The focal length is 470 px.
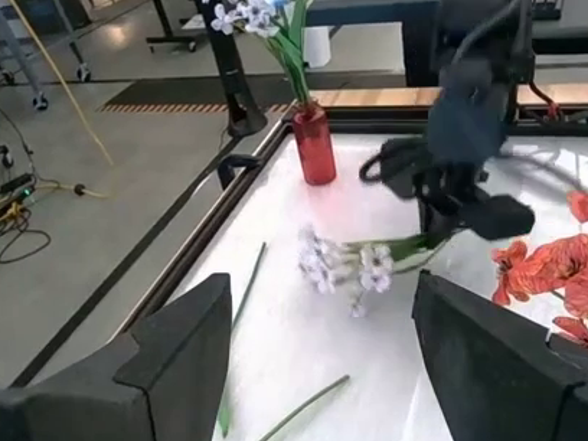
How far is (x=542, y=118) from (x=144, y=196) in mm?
2088

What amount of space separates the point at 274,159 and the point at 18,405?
0.795 m

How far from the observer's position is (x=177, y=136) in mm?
2902

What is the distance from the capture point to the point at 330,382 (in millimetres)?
469

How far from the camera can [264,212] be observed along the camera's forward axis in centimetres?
70.7

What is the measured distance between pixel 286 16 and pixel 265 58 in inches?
125.59

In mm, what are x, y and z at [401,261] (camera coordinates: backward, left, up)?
(-572, -130, -50)

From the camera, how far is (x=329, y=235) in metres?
0.637

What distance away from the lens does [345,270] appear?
0.547m

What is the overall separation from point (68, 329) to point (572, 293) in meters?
1.932

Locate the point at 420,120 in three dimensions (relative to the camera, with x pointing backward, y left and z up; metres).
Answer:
(-0.798, -0.214, 0.171)

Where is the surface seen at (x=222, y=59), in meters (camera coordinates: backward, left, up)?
(-2.536, 0.393, 0.883)

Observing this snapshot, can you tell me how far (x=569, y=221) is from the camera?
0.570m

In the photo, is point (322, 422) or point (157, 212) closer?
point (322, 422)

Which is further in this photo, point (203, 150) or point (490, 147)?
point (203, 150)

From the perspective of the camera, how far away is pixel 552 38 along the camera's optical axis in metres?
0.860

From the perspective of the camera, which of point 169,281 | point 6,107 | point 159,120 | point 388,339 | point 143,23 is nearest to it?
point 388,339

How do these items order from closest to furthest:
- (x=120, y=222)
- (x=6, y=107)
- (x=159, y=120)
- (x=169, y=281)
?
(x=169, y=281), (x=120, y=222), (x=159, y=120), (x=6, y=107)

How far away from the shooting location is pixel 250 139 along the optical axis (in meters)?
2.677

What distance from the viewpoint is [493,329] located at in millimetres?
77

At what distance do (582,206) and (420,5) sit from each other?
0.881 m

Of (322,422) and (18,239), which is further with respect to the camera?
(18,239)

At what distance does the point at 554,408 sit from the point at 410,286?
1.617 feet
